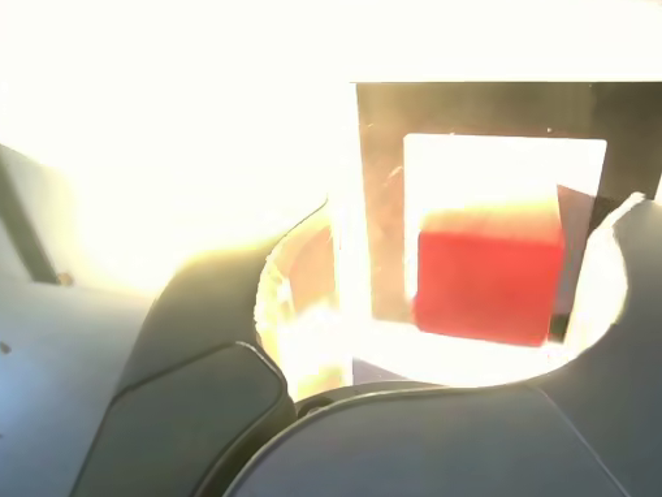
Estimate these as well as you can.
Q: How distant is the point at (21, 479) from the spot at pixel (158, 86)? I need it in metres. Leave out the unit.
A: 0.426
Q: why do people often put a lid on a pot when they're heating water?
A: the lid traps heat and steam, so the water boils faster.
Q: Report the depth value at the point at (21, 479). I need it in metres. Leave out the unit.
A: 0.451
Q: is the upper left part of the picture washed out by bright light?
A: yes, it's very overexposed
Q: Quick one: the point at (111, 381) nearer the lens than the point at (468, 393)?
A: no
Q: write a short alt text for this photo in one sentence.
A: an overexposed close-up from a gripper camera showing a red block on a white square with a dark border.
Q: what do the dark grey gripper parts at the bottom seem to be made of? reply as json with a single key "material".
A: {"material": "plastic"}
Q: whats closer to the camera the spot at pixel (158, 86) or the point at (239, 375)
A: point at (239, 375)
